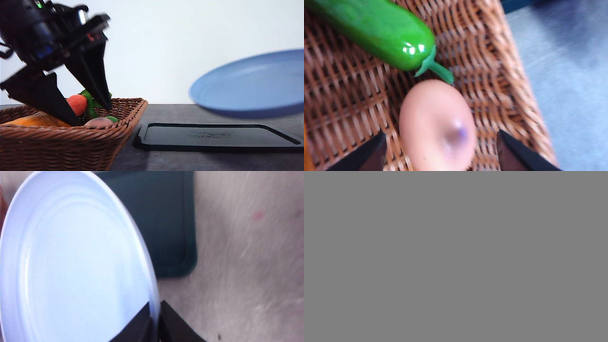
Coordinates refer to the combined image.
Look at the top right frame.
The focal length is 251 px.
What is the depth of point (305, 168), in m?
0.109
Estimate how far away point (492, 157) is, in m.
0.167
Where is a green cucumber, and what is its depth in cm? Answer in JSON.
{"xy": [352, 5], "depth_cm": 12.9}
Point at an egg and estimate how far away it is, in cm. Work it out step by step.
Position in the image: (437, 130)
Opposite edges: (400, 137), (474, 124)
Apparent span = sqrt((474 - 400)^2 + (137 - 124)^2) = 75 px
Physical span ≈ 4.3 cm
Distance from the camera = focal length * physical span / apparent span = 251 * 4.3 / 75 = 14.4 cm
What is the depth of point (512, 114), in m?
0.148
